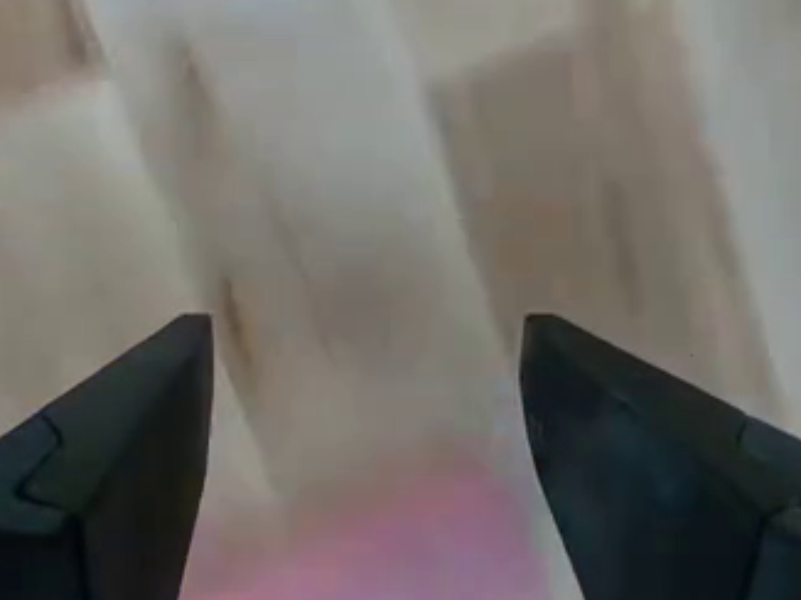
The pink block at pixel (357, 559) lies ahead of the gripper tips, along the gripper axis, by 6 mm.
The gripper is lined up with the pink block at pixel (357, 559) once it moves 1 mm left and 41 mm down.
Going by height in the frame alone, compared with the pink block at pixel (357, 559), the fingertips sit higher.
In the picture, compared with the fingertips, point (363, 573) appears lower.
